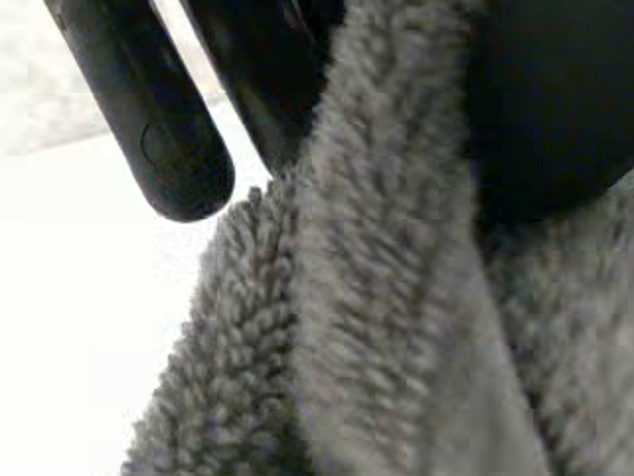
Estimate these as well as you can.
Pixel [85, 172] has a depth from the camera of 63 cm.
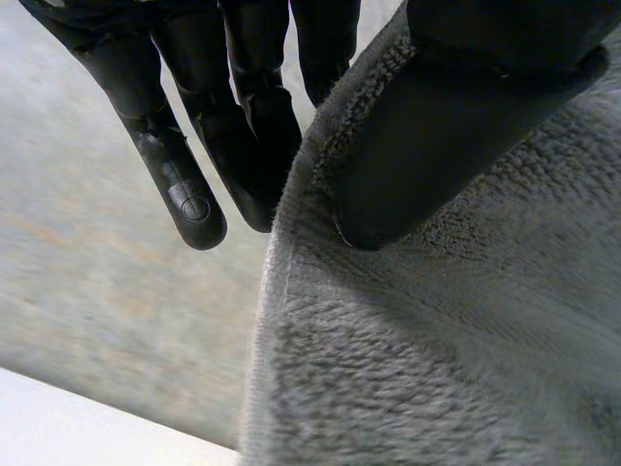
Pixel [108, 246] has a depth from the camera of 64 cm.
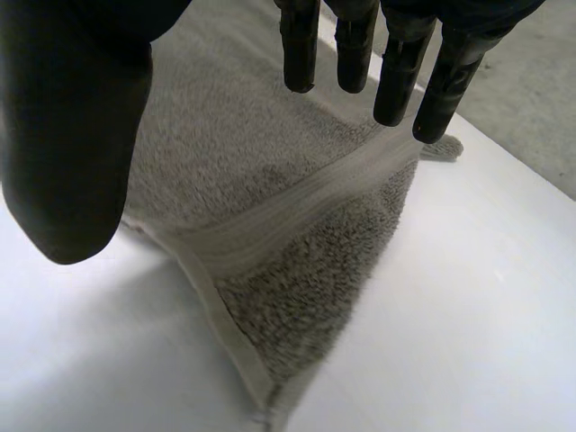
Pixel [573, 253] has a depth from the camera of 40 cm.
